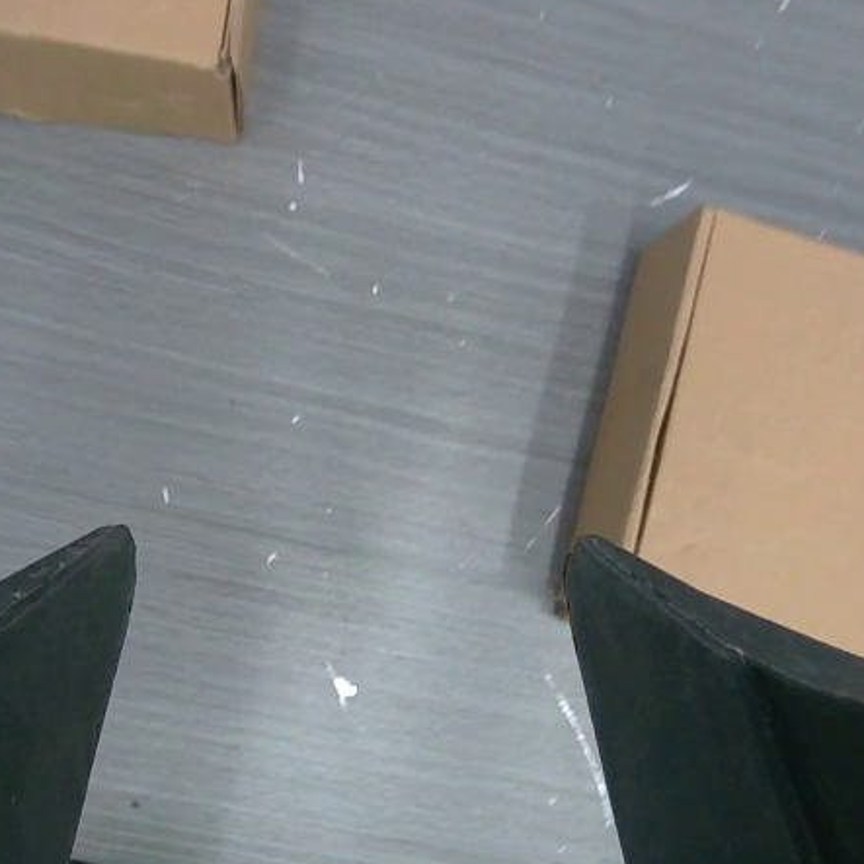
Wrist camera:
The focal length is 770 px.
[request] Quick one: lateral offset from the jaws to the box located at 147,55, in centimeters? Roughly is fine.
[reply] Left: 8 cm
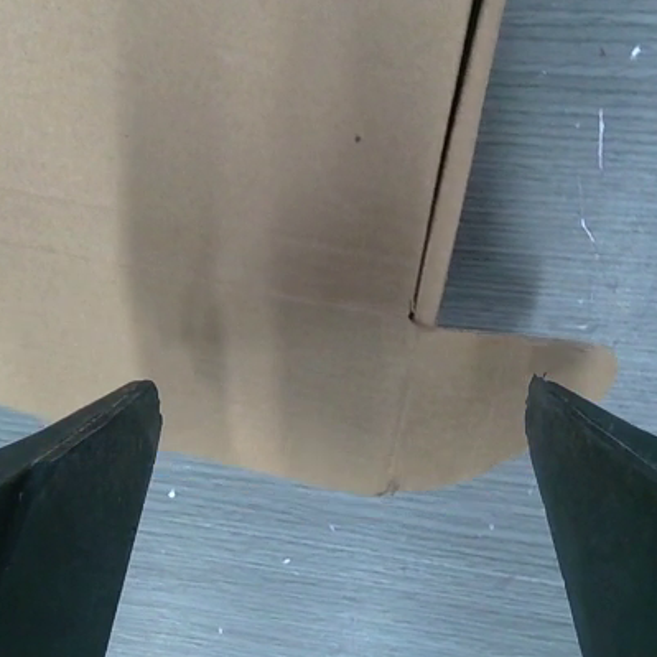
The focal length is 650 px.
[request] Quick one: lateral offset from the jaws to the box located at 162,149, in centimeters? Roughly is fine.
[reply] Left: 4 cm
